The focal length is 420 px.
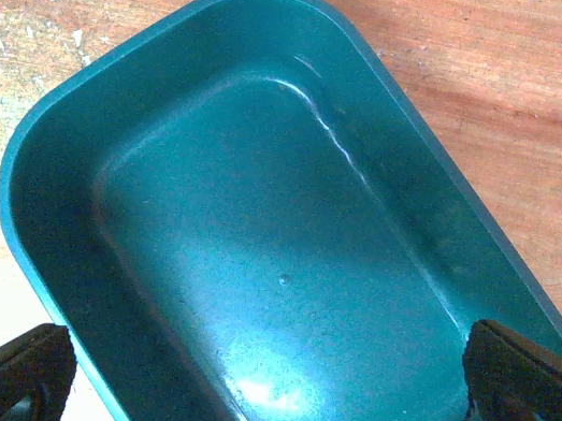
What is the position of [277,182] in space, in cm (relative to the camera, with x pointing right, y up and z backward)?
(-0.2, 1.6, -22.7)

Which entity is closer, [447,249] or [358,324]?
[447,249]

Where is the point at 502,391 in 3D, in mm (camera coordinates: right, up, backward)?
(43, -35, -84)

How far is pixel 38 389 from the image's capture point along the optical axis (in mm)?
82

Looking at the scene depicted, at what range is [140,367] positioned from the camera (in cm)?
18.5

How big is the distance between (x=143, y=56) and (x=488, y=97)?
18.9 cm

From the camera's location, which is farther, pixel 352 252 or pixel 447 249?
pixel 352 252

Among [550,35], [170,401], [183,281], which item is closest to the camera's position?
[170,401]

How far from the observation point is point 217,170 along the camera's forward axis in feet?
0.741

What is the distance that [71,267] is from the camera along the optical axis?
0.182 metres

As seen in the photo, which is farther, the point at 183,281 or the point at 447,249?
the point at 183,281

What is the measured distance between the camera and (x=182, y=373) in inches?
8.41

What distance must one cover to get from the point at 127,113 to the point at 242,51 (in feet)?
0.219

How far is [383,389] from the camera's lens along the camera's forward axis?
225mm

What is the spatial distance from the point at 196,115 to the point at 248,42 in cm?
5.0

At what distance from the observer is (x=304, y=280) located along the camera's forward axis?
0.740 feet

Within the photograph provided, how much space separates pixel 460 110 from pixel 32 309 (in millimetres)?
262

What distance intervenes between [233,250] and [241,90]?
8.8 centimetres

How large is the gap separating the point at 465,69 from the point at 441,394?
181 millimetres

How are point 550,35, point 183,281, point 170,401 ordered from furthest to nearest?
1. point 550,35
2. point 183,281
3. point 170,401

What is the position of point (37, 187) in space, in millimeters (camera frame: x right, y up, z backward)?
(-106, 10, -175)

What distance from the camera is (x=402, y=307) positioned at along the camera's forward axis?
228 mm

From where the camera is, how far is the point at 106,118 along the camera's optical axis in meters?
0.202
